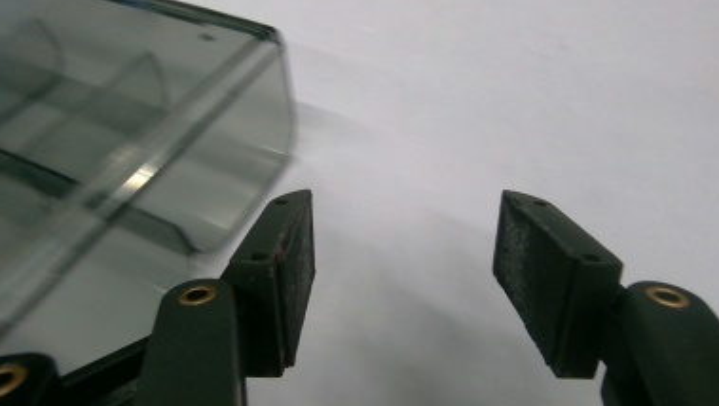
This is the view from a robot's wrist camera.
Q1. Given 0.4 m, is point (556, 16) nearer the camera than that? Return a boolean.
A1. True

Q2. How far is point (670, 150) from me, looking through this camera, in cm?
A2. 15.9 cm

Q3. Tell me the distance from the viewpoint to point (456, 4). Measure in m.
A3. 0.224 m

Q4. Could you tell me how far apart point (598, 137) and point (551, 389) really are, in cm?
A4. 10.5 cm

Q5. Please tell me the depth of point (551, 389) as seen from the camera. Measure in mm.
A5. 107 mm

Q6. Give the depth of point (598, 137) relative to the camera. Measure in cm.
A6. 16.3 cm

